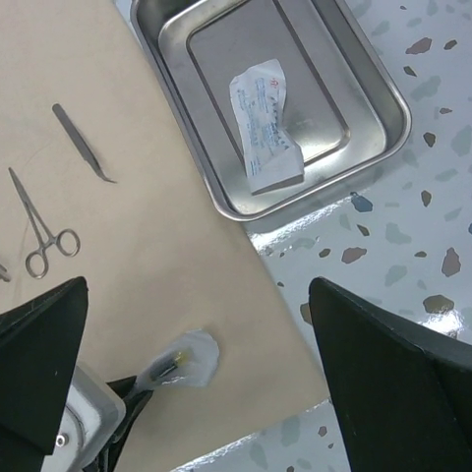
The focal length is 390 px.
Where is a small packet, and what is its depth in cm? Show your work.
Location: (273, 157)
Edge pixels: (252, 67), (279, 187)
Size in pixels = √((279 - 252)² + (187 - 67)²) = 123 px
Actual size ≈ 11.3 cm
Depth = focal length · actual size / size in pixels = 390 · 11.3 / 123 = 35.8 cm
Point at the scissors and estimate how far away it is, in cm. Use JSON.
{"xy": [52, 240], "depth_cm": 39.2}
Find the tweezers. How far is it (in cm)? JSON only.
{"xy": [77, 138], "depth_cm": 39.6}
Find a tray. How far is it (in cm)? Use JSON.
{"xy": [345, 112], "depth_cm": 33.0}
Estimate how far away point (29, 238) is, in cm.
40.0
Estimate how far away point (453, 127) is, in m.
0.306
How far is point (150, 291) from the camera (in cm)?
35.8
